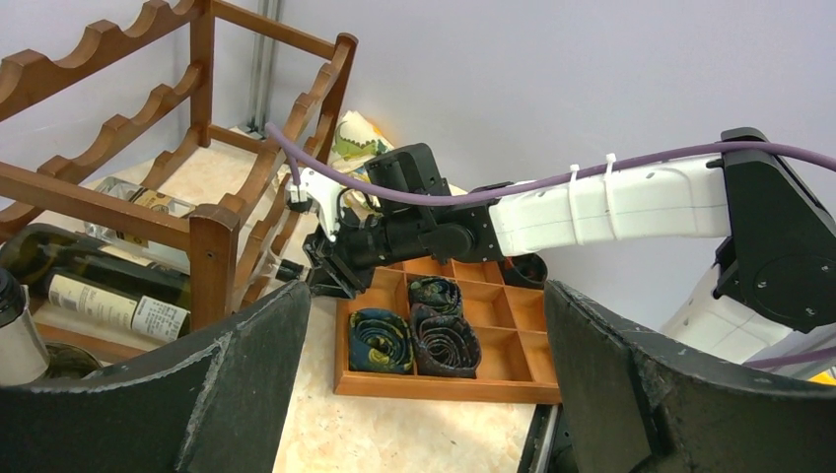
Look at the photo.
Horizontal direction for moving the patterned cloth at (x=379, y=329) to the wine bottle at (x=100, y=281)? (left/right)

left

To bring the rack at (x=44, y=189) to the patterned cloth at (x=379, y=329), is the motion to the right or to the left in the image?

right

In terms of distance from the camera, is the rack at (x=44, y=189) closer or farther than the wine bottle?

closer

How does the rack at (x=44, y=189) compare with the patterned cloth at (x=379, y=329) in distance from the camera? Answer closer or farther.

closer

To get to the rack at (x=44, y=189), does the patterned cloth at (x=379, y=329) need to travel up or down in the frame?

up

